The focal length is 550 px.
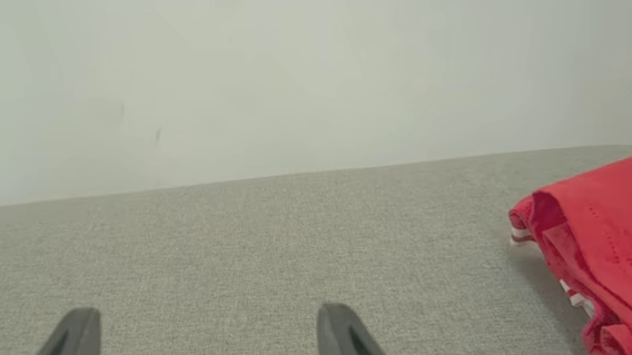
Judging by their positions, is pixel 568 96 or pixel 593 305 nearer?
pixel 593 305

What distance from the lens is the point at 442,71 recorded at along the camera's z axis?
2.080ft

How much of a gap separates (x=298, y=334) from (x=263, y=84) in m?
0.39

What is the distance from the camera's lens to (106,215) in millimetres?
421

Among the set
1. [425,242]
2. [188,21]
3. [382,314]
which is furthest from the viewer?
[188,21]

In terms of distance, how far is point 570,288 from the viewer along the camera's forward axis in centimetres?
28.1

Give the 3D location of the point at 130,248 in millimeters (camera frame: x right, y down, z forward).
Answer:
(-125, 45, 359)

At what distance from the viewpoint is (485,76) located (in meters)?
0.64

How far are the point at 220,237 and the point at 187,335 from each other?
107 mm

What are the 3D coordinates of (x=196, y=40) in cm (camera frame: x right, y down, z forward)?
(-12.5, -13.8, 59.4)

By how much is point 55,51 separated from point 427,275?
0.47 meters

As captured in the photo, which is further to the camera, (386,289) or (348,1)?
(348,1)

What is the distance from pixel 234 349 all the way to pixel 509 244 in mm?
183

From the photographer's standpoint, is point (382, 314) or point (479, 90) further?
point (479, 90)

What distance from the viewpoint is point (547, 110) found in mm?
661

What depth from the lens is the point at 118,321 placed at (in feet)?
0.92

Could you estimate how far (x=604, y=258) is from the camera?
257 mm

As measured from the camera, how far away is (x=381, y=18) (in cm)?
60.9

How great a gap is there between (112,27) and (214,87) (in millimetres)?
117

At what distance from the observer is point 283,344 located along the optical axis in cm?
26.3

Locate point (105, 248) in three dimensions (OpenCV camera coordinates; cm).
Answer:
(-14.4, 4.6, 36.1)

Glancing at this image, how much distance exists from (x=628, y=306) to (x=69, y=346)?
0.733ft

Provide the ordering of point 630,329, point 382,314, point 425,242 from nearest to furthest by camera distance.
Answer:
point 630,329 → point 382,314 → point 425,242
